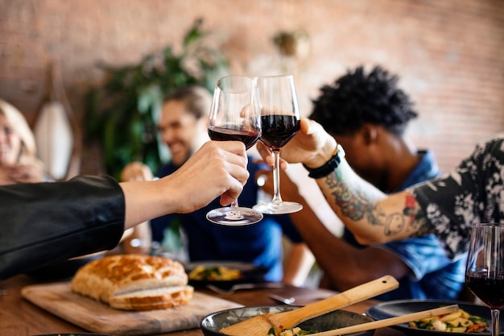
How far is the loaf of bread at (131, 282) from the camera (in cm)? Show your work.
Edges: (71, 287), (193, 287)
Real size ≈ 32.5 cm
Size in the image = 193 − 71 = 122 px
Focal length ≈ 600 px
Depth = focal length × real size ÷ size in the image = 600 × 32.5 ÷ 122 = 159.8 cm
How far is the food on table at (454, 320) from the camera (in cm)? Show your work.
Edges: (408, 323), (489, 324)
Real size ≈ 17.3 cm
Size in the image = √((489 − 408)² + (324 − 323)²) = 81 px
Depth = focal length × real size ÷ size in the image = 600 × 17.3 ÷ 81 = 128.1 cm
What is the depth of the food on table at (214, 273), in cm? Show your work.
Edges: (188, 273), (241, 273)
Real size ≈ 17.0 cm
Size in the image = 241 − 188 = 53 px
Depth = focal length × real size ÷ size in the image = 600 × 17.0 ÷ 53 = 192.5 cm
